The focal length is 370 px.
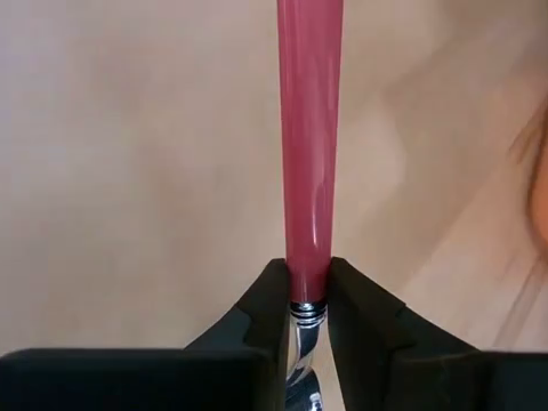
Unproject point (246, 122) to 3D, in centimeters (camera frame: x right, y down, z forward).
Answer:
(-1.1, -3.3, 15.0)

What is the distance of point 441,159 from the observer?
0.229 metres

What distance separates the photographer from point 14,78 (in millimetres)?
106

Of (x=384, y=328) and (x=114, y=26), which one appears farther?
(x=114, y=26)

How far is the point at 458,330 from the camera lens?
0.232 meters

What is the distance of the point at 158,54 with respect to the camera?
0.428 feet

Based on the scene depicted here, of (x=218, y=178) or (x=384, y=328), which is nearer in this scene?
(x=384, y=328)

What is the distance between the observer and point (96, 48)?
119mm

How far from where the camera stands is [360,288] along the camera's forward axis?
83 mm

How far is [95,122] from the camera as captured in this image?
118mm

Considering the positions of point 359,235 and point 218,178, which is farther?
point 359,235

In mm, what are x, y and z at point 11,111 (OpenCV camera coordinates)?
(-76, -27, 105)

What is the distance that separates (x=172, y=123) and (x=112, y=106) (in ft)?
0.068

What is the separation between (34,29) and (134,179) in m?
0.053

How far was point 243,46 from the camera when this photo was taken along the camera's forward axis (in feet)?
0.495

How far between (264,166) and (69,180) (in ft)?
0.239

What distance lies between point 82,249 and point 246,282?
0.200 ft

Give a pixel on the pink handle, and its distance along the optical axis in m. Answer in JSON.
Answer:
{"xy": [307, 137], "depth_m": 0.080}
